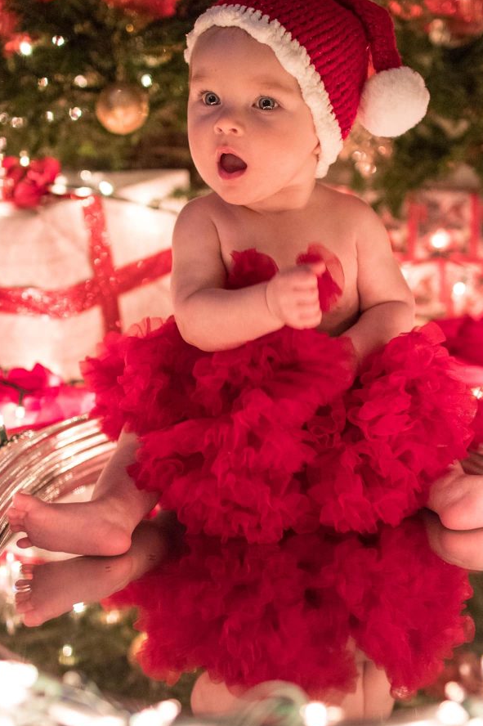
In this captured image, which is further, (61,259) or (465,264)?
(465,264)

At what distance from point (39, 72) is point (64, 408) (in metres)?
0.48

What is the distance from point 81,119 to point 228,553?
86 centimetres

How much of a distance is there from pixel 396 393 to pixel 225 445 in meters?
0.16

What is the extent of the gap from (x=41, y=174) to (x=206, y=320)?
2.61 feet

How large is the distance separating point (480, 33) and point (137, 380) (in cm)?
87

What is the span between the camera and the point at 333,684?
0.69 meters

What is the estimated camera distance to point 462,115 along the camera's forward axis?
147 cm

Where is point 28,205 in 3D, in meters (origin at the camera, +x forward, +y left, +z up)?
(1.49, 0.33, 0.25)

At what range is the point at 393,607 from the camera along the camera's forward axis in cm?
78

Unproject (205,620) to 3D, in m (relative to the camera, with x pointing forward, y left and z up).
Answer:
(0.76, 0.03, -0.21)

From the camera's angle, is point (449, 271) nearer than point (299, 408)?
No

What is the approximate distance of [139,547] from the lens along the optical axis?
86 centimetres

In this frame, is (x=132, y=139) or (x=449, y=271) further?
(x=449, y=271)

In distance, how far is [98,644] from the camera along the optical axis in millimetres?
743

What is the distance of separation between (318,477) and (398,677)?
209 mm

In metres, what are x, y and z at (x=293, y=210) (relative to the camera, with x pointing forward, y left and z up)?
(0.91, -0.05, 0.15)

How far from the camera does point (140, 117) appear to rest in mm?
1379

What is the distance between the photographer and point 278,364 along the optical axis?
84 cm

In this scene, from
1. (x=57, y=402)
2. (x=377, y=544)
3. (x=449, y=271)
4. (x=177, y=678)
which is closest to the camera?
(x=177, y=678)

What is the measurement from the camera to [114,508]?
845 mm

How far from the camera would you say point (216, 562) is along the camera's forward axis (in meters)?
0.84

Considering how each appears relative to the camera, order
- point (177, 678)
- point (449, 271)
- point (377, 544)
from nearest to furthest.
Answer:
point (177, 678) < point (377, 544) < point (449, 271)
